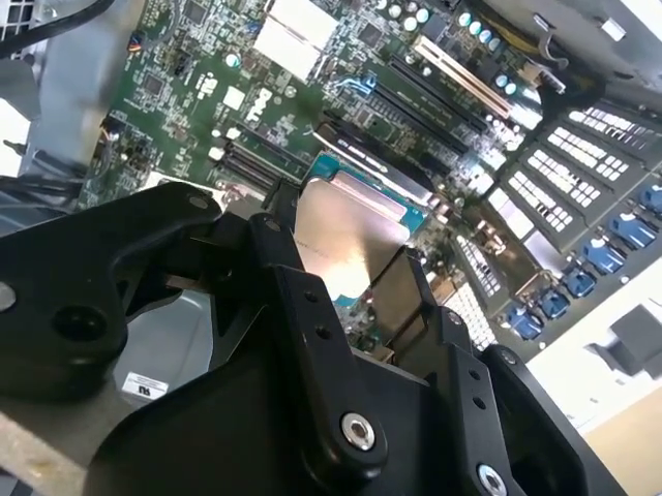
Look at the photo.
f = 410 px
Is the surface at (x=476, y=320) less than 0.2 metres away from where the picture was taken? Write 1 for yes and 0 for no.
0
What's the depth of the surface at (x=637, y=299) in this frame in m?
0.211 metres, roughly.
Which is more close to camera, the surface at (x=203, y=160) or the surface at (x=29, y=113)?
It's the surface at (x=29, y=113).
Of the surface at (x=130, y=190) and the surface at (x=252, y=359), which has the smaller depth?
The nearer one is the surface at (x=252, y=359).
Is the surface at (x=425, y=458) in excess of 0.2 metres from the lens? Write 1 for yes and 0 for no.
0
